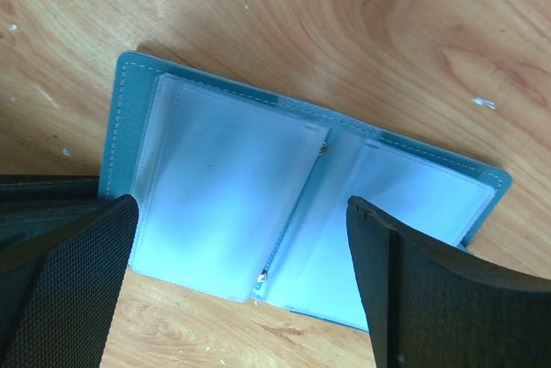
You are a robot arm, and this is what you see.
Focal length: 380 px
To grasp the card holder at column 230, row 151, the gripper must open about 0.06 m.
